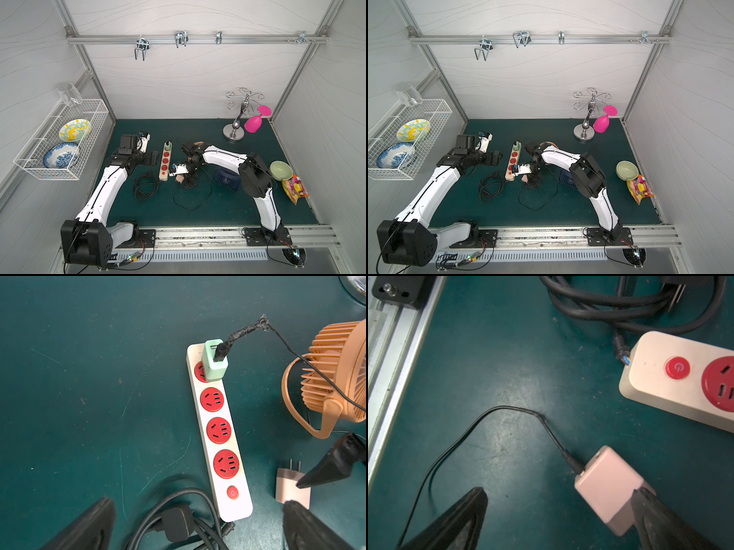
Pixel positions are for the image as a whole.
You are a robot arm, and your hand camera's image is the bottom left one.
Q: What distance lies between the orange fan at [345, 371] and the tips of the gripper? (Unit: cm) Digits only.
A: 22.5
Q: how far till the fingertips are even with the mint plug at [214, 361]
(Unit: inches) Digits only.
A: 6.7
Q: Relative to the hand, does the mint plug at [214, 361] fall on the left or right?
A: right
